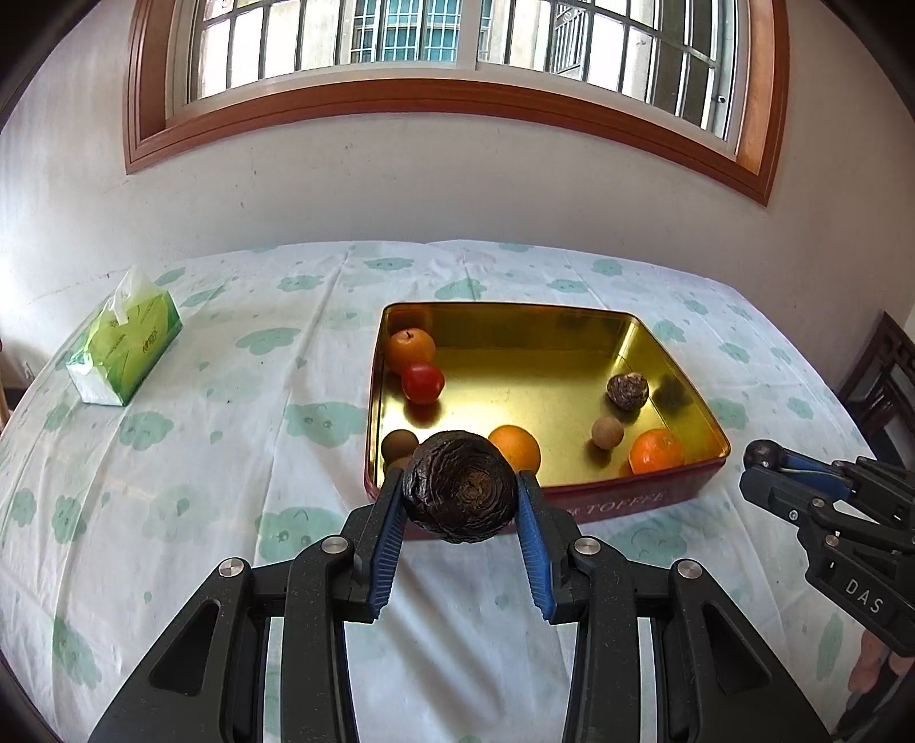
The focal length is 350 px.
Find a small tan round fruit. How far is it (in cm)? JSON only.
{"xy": [607, 431], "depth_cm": 23.2}
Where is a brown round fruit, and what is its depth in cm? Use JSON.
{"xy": [398, 446], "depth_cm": 20.9}
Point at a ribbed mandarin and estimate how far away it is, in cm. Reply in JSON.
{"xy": [655, 451], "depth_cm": 20.9}
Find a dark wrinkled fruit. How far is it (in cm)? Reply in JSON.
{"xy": [627, 390], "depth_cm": 26.8}
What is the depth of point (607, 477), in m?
0.23
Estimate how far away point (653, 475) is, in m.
0.17
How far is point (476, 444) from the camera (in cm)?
11.1
